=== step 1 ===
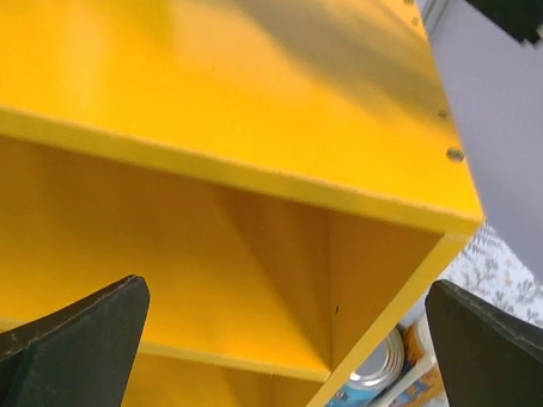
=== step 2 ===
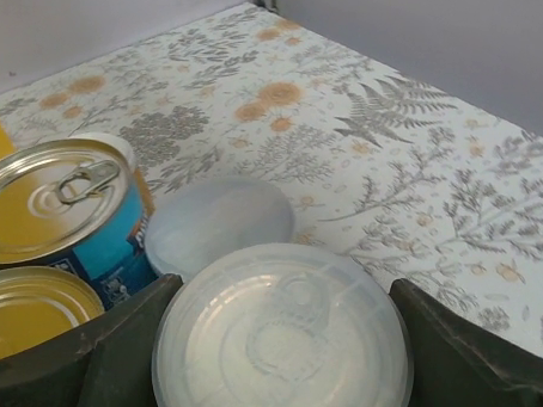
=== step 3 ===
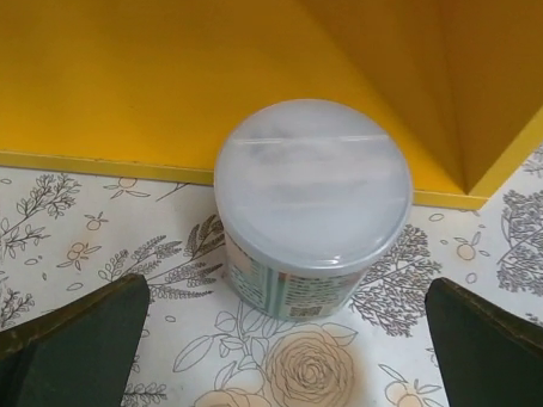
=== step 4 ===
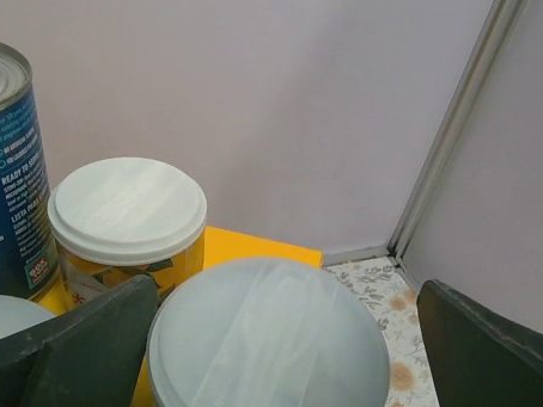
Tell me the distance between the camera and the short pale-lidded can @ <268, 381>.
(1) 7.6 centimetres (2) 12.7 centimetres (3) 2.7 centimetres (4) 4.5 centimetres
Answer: 2
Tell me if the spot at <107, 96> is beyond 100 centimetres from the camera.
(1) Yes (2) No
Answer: 2
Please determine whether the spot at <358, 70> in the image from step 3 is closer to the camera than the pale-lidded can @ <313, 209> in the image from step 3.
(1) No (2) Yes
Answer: 1
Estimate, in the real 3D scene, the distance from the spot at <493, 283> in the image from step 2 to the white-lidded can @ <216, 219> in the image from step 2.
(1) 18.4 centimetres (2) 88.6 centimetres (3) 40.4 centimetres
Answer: 1
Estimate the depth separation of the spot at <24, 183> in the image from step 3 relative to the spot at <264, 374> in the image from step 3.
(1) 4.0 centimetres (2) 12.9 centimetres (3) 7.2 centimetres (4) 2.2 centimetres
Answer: 1
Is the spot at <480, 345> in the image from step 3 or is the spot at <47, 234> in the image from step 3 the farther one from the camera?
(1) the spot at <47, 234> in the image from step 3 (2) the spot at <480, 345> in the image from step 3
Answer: 1
